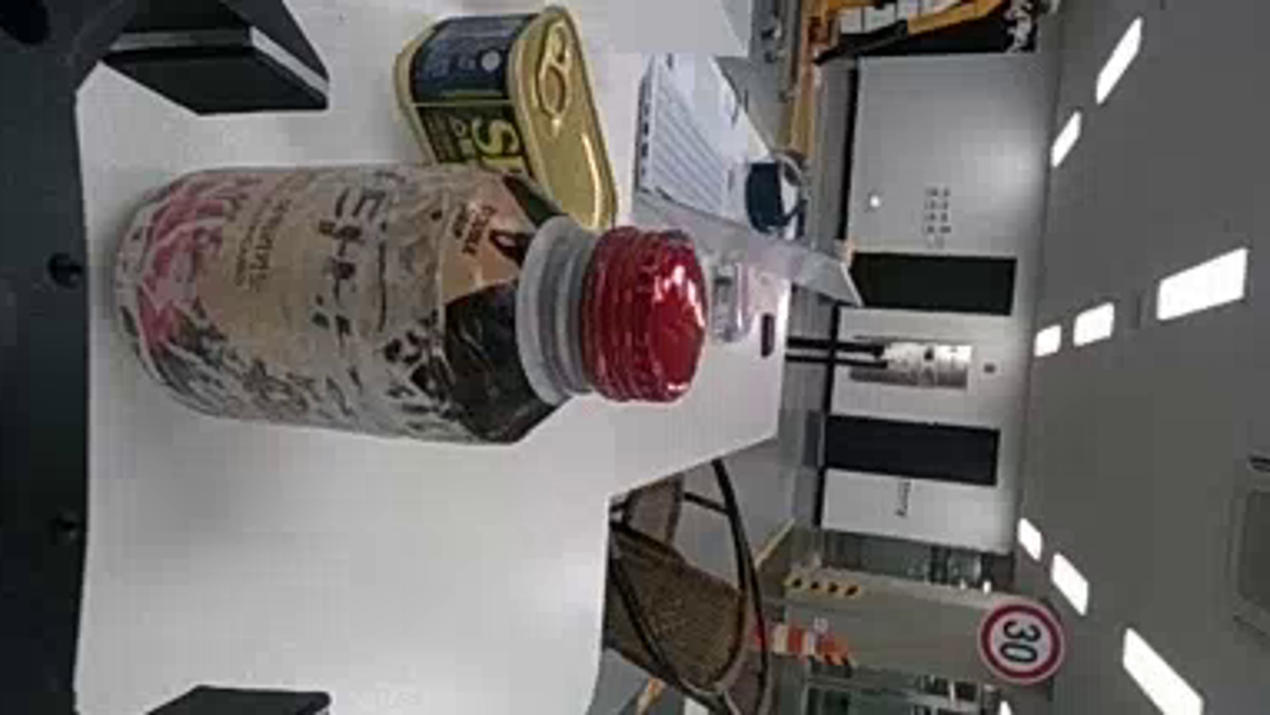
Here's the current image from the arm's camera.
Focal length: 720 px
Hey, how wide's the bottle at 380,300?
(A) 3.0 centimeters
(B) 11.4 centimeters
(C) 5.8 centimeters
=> C
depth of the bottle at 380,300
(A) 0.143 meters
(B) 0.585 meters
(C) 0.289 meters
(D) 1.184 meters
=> A
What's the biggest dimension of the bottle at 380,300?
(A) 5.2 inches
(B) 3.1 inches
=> A
